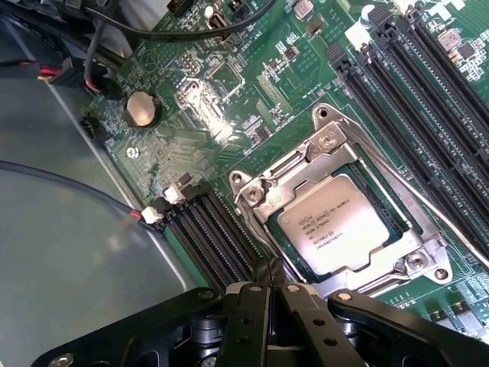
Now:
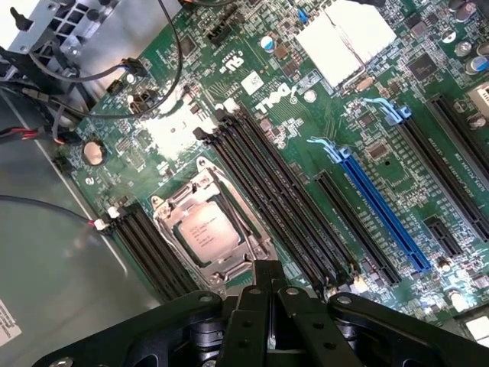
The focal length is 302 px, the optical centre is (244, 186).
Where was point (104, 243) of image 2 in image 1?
[152, 244]
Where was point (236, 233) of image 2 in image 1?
[382, 227]
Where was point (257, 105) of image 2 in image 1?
[433, 9]
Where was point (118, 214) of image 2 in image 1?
[180, 197]
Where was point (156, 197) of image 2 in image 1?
[238, 173]
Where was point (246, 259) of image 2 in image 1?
[395, 270]
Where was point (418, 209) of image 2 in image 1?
out of view
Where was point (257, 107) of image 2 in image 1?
[433, 11]
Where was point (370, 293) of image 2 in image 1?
out of view
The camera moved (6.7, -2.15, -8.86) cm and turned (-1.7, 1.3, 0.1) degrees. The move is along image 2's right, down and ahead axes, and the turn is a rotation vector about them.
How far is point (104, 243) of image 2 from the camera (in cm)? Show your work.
Match in image 1: (152, 244)
Lens distortion: small
With the camera's turn undone = (152, 244) rotated by (1.7, -1.3, -0.1) degrees = (145, 235)
Disparity in x = 145 − 104 = 41 px
Pixels from centre = 145 − 244 = -99 px
Depth = (focal length × move right − pixels from centre × move ahead) ÷ disparity = (302 × 6.7 − (-99) × (-8.86)) ÷ 41 = (2023.4 − 877.14) ÷ 41 = 1146.26 ÷ 41 = 28.0 cm
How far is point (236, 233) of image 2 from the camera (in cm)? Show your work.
Match in image 1: (382, 227)
Lens distortion: small
With the camera's turn undone = (382, 227) rotated by (1.7, -1.3, -0.1) degrees = (373, 217)
Disparity in x = 373 − 236 = 137 px
Pixels from centre = 373 − 244 = 129 px
Depth = (focal length × move right − pixels from centre × move ahead) ÷ disparity = (302 × 6.7 − 129 × (-8.86)) ÷ 137 = (2023.4 − (-1142.94)) ÷ 137 = 3166.34 ÷ 137 = 23.1 cm
